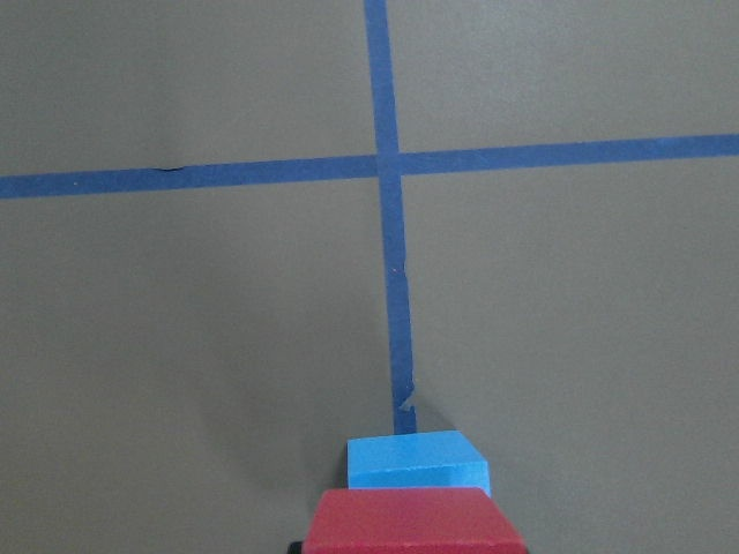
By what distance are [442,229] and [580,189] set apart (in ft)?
0.211

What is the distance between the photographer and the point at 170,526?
0.745 feet

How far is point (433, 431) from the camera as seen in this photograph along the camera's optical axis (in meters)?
0.232

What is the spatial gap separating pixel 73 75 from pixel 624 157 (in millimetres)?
248

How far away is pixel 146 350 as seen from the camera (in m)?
0.231

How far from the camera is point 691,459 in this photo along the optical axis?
23.4cm

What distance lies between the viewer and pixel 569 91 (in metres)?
0.241

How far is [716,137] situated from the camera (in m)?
0.242

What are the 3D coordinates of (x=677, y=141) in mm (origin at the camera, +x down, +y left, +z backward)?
(-62, -139, -241)

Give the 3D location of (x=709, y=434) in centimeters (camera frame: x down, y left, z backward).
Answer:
(6.8, -15.0, -23.5)

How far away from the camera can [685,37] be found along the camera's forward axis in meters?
0.244

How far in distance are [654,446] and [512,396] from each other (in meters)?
0.066

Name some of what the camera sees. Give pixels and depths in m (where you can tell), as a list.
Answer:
- blue block (417, 461)
- red block (415, 523): 0.134 m

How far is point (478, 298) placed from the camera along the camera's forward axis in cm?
23.6

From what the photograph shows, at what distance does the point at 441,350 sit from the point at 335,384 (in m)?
0.049
